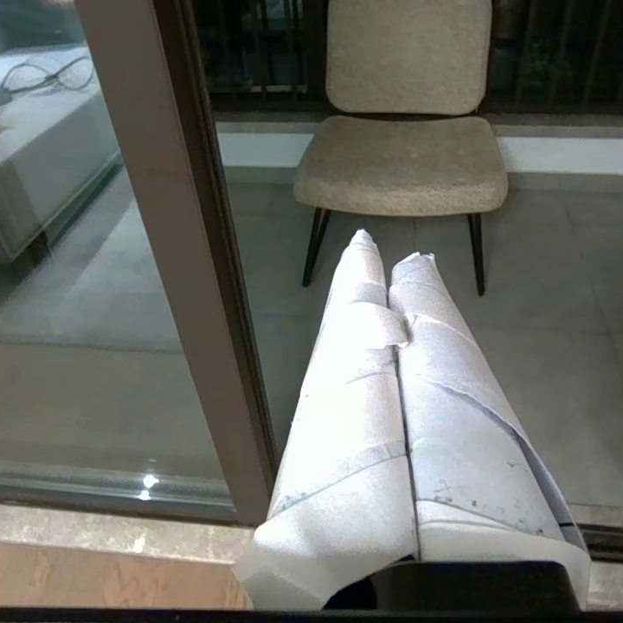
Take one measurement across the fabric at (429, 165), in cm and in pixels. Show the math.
True size ≈ 63.3 cm
Endpoints: (299, 165), (505, 166)
Size in pixels = sqrt((505 - 299)^2 + (166 - 165)^2) = 206 px
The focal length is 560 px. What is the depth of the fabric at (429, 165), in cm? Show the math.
Distance from the camera = focal length * true size / size in pixels = 560 * 63.3 / 206 = 172.1 cm
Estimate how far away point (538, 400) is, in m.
1.577
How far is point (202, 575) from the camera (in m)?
1.193
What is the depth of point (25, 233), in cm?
75.1
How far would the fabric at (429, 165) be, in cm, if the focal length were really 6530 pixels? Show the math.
Distance from the camera = focal length * true size / size in pixels = 6530 * 63.3 / 206 = 2006.5 cm
